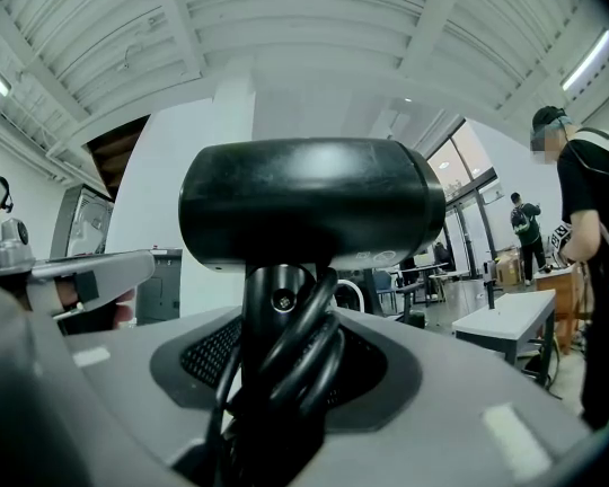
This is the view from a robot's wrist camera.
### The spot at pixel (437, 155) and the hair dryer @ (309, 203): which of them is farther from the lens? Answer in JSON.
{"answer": "spot at pixel (437, 155)"}

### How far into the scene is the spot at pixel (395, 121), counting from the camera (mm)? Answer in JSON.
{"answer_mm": 4161}

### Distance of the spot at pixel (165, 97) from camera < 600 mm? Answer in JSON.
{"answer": false}

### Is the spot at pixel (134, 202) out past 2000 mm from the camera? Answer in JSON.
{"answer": false}

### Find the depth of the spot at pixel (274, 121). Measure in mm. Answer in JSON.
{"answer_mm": 4196}

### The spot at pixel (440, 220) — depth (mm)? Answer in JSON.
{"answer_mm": 92}

